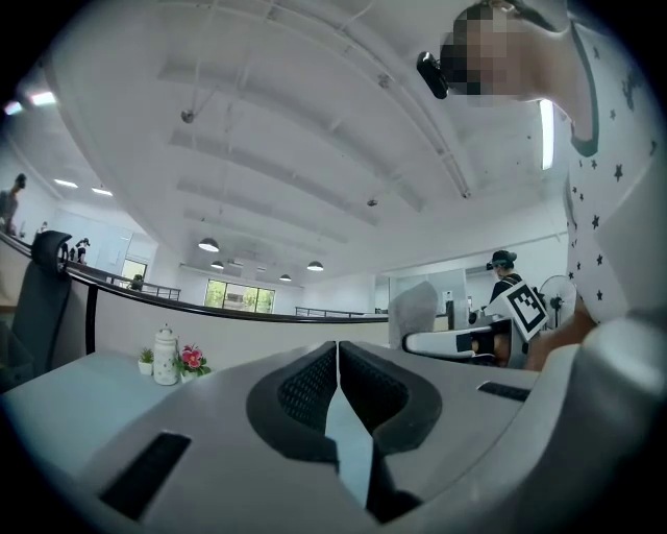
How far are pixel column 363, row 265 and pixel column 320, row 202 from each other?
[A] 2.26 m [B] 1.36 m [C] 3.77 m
[A]
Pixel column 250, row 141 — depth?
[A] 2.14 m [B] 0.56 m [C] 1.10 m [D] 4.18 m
[A]
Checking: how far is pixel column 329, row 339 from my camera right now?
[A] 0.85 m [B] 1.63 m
[A]
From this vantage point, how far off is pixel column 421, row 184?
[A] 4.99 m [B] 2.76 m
[B]
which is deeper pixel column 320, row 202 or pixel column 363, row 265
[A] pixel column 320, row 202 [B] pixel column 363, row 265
[B]
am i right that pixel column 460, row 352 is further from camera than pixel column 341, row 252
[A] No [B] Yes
[A]
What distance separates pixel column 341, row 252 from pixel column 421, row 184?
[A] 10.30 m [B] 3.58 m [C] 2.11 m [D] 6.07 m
[B]
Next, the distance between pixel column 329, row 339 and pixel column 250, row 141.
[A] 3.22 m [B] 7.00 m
[A]
